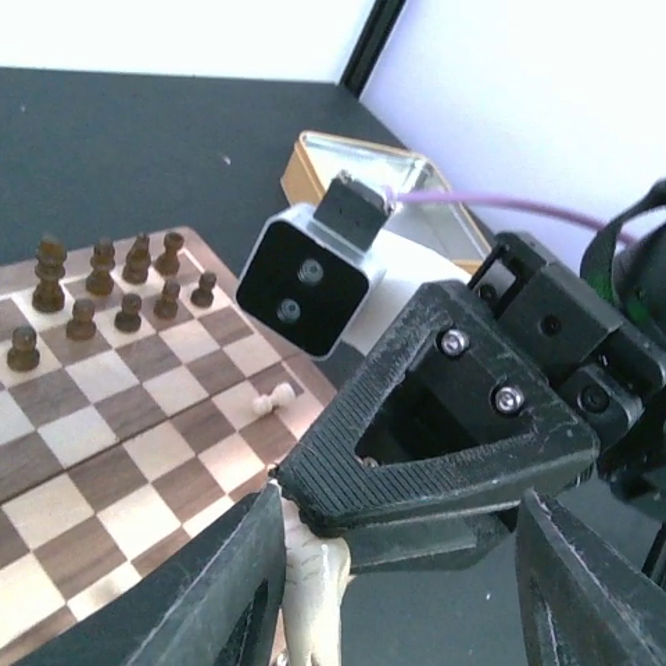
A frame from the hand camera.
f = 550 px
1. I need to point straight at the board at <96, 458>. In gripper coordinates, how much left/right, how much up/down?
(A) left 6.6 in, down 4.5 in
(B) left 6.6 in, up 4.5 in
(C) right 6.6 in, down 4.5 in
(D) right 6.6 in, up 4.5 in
(A) left 6.6 in, down 4.5 in
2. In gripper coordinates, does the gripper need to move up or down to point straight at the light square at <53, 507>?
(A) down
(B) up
(A) down
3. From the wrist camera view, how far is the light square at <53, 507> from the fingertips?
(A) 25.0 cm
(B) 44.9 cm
(A) 25.0 cm
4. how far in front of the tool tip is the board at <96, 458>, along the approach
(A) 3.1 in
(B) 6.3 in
(B) 6.3 in
